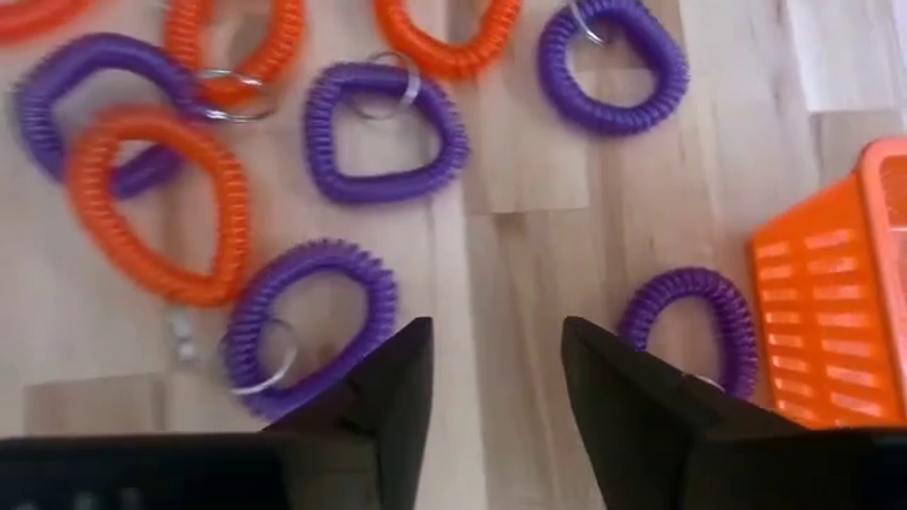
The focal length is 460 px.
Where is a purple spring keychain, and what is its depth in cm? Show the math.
Location: (610, 119)
Endpoints: (537, 68), (688, 68)
Span in pixels = 688 - 537 = 151 px
Physical span: about 5.4 cm
Depth = focal length * physical span / span in pixels = 460 * 5.4 / 151 = 16.5 cm
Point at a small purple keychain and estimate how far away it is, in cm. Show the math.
Location: (350, 78)
Endpoints: (305, 148), (455, 111)
Span in pixels = sqrt((455 - 305)^2 + (148 - 111)^2) = 154 px
Physical span: about 4.9 cm
Depth = focal length * physical span / span in pixels = 460 * 4.9 / 154 = 14.6 cm
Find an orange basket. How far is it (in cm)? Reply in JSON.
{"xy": [829, 257], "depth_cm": 12.0}
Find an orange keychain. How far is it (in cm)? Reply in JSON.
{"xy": [448, 63], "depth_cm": 15.2}
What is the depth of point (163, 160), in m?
0.14
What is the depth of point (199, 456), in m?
0.03
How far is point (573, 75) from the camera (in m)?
0.16
